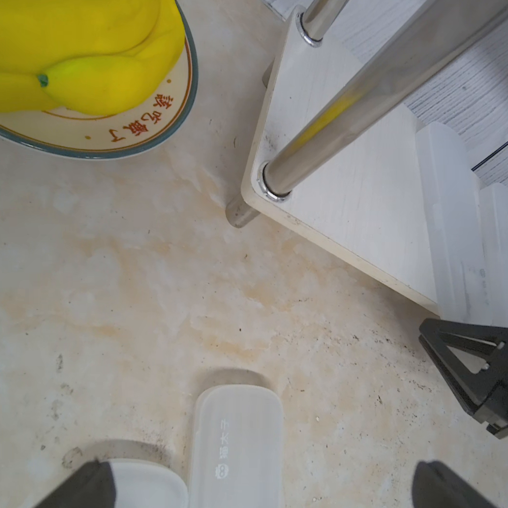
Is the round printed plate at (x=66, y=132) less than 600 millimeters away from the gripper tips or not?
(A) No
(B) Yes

(B) Yes

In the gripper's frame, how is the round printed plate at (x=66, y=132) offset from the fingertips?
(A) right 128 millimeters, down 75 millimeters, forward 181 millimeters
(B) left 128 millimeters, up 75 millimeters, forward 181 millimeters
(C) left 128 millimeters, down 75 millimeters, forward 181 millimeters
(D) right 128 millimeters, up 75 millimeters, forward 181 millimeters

(B) left 128 millimeters, up 75 millimeters, forward 181 millimeters

